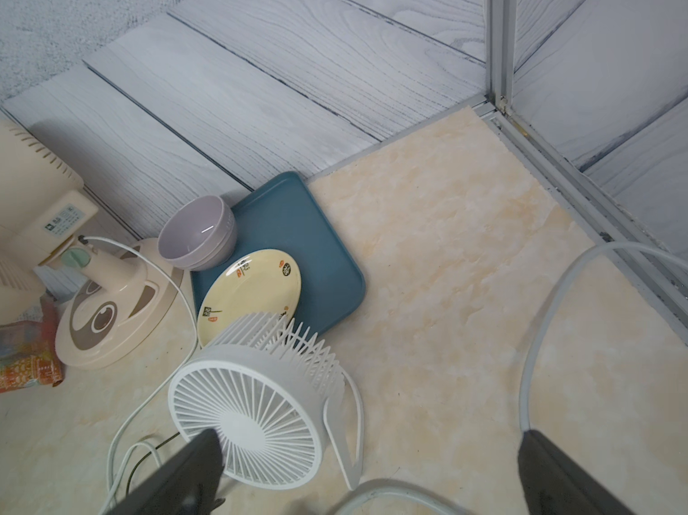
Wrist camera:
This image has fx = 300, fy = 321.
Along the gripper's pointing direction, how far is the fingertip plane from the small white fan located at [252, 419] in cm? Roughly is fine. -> 8
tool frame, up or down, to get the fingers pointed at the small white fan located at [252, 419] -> down
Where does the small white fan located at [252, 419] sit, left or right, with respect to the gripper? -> left
